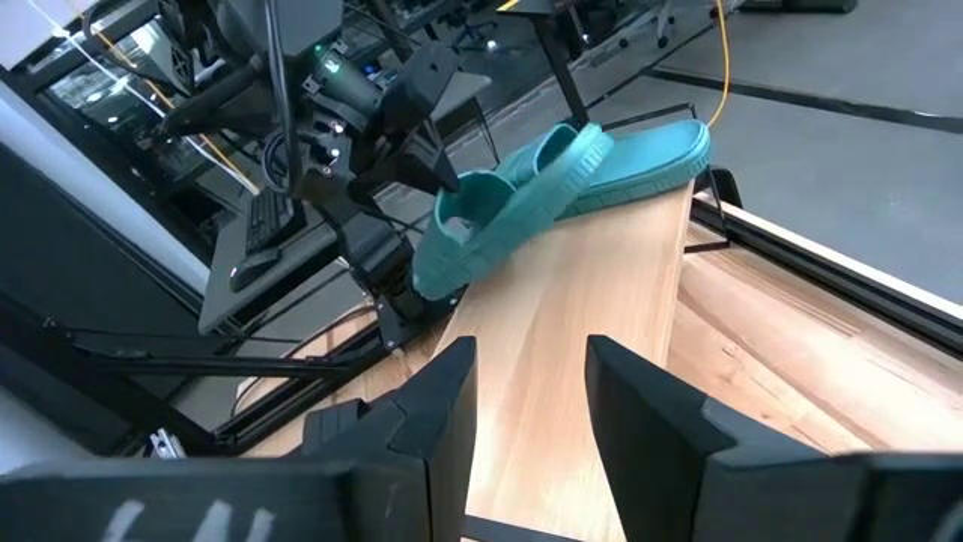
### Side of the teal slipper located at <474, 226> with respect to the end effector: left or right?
Left

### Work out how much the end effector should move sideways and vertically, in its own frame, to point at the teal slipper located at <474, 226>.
Left by 2.6 centimeters, down by 6.7 centimeters

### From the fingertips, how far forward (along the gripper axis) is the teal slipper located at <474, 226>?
About 35.0 centimeters

